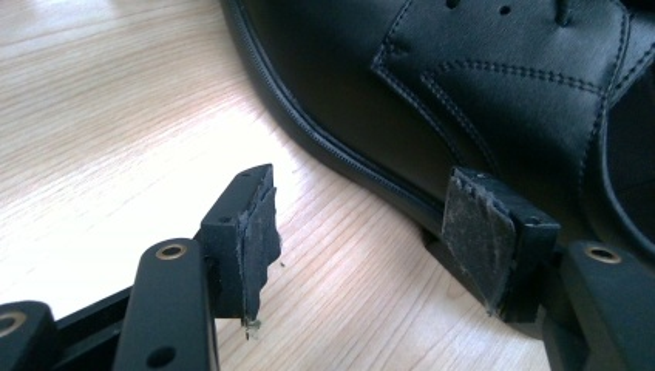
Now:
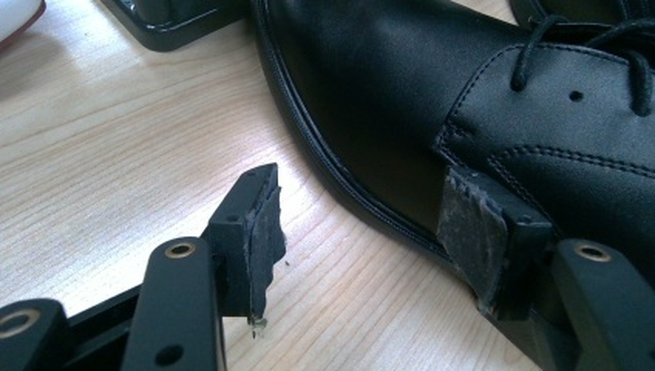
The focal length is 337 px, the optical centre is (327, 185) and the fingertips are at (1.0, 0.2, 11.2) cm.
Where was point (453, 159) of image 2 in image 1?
[390, 79]
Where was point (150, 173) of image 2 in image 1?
[99, 98]
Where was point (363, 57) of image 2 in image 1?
out of view
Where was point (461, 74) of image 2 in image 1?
out of view
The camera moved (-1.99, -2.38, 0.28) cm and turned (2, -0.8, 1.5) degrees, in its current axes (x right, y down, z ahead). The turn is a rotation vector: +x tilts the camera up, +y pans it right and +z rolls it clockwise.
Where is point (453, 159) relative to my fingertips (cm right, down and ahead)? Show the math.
Match in image 1: (390, 79)
Lens distortion: small
Corrected for the turn = (390, 79) rotated by (-2, 0.8, -1.5) degrees = (392, 90)
Shift in y = 90 − 159 = -69 px
Pixels from centre = 90 − 185 = -95 px
Depth = (focal length × move down − pixels from centre × move ahead) ÷ shift = (337 × (-2.38) − (-95) × 0.28) ÷ (-69) = (-802.06 − (-26.6)) ÷ (-69) = -775.46 ÷ (-69) = 11.2 cm
Right of the camera = (x − centre x) × depth ÷ focal length = (453 − 327) × 11.2 ÷ 337 = 4.2 cm
Down from the camera = (y − centre y) × depth ÷ focal length = (159 − 185) × 11.2 ÷ 337 = -0.9 cm
From the fingertips = (right, down, depth) − fingertips = (4.2, -0.9, 11.2) − (1.0, 0.2, 11.2) = (3.2, -1.1, 0.0) cm
Would the fingertips close on that exact spot? maybe
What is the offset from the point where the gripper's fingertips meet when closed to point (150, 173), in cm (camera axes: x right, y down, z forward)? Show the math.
Match in image 1: (99, 98)
Lens distortion: small
Corrected for the turn = (99, 98) rotated by (-2, 0.8, -1.5) degrees = (106, 117)
Shift in y = 117 − 173 = -56 px
Pixels from centre = 117 − 185 = -68 px
Depth = (focal length × move down − pixels from centre × move ahead) ÷ shift = (337 × (-2.38) − (-68) × 0.28) ÷ (-56) = (-802.06 − (-19.04)) ÷ (-56) = -783.02 ÷ (-56) = 14.0 cm
Right of the camera = (x − centre x) × depth ÷ focal length = (150 − 327) × 14.0 ÷ 337 = -7.4 cm
Down from the camera = (y − centre y) × depth ÷ focal length = (173 − 185) × 14.0 ÷ 337 = -0.5 cm
From the fingertips = (right, down, depth) − fingertips = (-7.4, -0.5, 14.0) − (1.0, 0.2, 11.2) = (-8.4, -0.7, 2.8) cm
Would the fingertips close on that exact spot? no
